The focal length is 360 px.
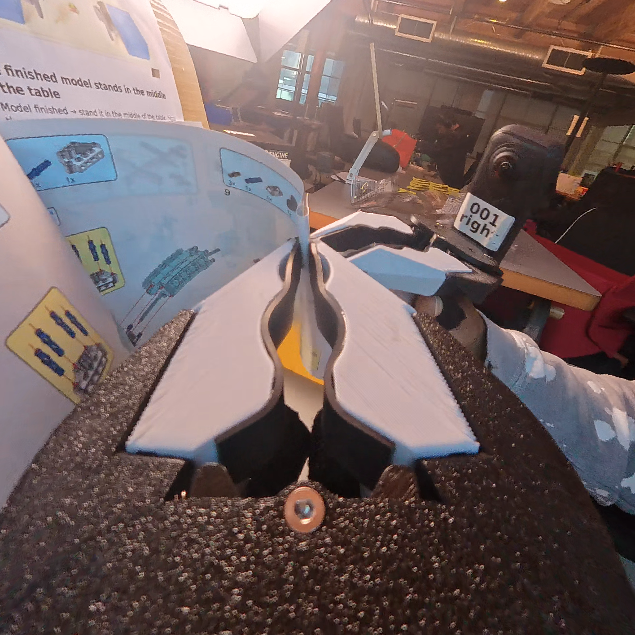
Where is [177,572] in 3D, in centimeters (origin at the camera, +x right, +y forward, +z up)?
(-1.8, 4.9, -3.2)

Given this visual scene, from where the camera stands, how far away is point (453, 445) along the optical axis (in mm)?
68

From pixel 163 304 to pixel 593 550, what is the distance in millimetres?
165

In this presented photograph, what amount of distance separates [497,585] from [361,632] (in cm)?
1.8

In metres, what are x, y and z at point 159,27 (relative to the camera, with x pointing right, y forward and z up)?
(-0.110, 0.230, 0.204)

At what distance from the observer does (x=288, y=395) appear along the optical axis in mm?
450

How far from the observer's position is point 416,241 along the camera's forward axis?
253 mm

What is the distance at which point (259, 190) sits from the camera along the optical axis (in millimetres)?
145

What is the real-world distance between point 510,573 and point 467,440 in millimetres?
22

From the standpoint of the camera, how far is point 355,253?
0.564 feet

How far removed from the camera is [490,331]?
0.35 metres

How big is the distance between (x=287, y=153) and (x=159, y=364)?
59.3 cm

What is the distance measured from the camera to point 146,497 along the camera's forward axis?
6.0 cm

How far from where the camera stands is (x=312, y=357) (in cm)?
16.5

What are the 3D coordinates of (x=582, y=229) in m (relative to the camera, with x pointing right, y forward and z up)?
(0.956, 1.295, 0.329)

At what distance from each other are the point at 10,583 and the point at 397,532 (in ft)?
0.17

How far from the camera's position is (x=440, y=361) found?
84mm
